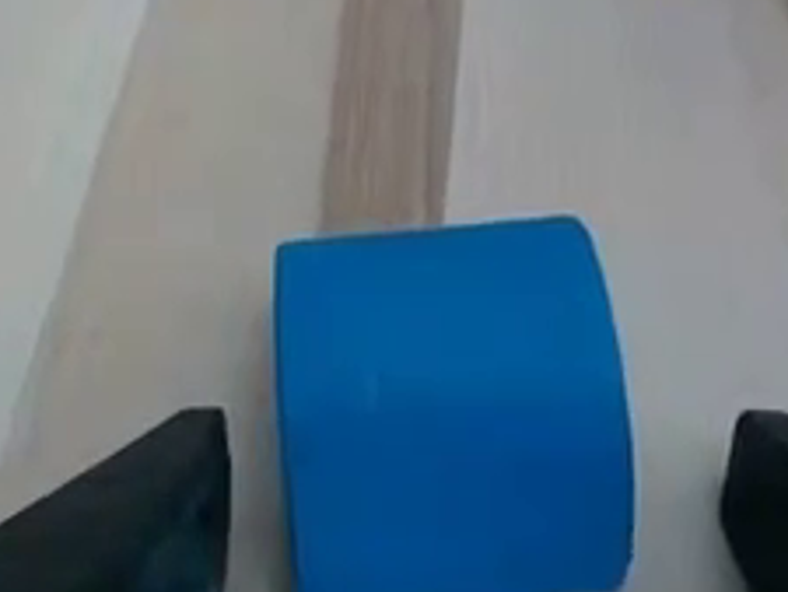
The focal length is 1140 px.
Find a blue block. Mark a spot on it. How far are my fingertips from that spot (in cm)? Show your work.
Where the fingertips would meet: at (506, 460), depth: about 10.9 cm
Blue block: at (446, 359), depth: about 8.7 cm
Ahead = object depth - fingertip depth = 8.7 - 10.9 = -2.2 cm
Right of the fingertips: about -0.7 cm
Down from the fingertips: about -1.1 cm
Total distance = sqrt(ahead^2 + right^2 + down^2) = sqrt((-2.2)^2 + (-0.7)^2 + (-1.1)^2) = 2.6 cm
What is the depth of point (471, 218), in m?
0.122
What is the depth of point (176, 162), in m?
0.129
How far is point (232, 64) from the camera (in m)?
0.139
